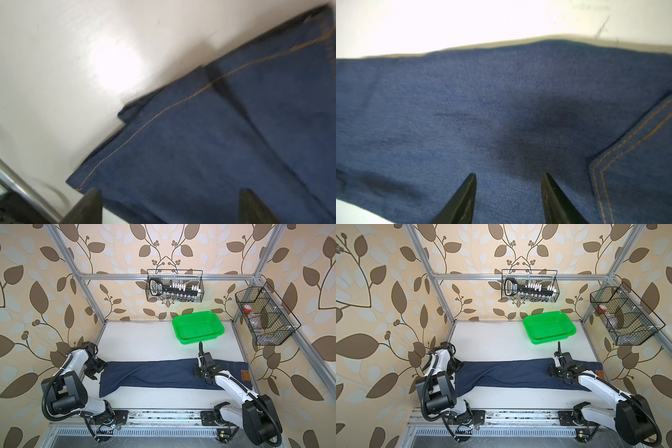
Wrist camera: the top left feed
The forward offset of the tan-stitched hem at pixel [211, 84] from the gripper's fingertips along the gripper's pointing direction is 6.8 cm.
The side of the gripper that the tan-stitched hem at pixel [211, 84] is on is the right.
